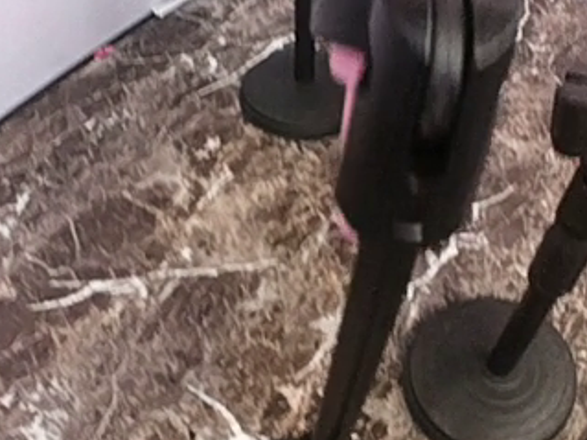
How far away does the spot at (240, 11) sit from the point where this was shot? 0.624 m
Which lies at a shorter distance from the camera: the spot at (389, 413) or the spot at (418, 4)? the spot at (418, 4)
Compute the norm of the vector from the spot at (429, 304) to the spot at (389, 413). 0.082 m
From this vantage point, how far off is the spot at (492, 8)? 0.088 m
